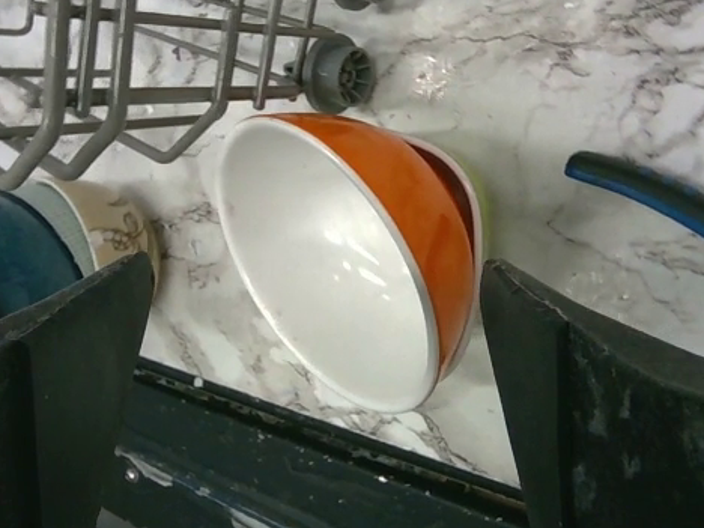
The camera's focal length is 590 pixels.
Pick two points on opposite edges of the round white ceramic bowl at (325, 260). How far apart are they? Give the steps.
Real span: about 11.4 cm
Edges: (238, 127), (417, 406)
Span in the image = sqrt((417 - 238)^2 + (406 - 127)^2) = 331 px
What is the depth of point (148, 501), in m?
0.444
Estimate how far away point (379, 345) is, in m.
0.241
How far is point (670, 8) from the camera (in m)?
0.202
